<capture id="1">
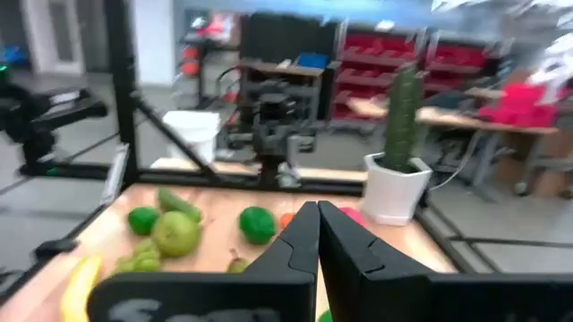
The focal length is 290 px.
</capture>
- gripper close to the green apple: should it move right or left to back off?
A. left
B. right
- B
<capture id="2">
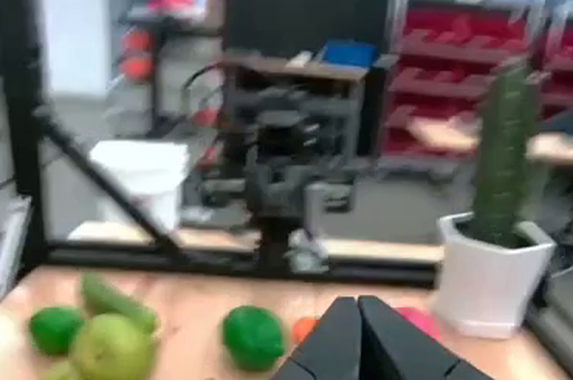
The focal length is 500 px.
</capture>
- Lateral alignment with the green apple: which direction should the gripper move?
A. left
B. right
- A
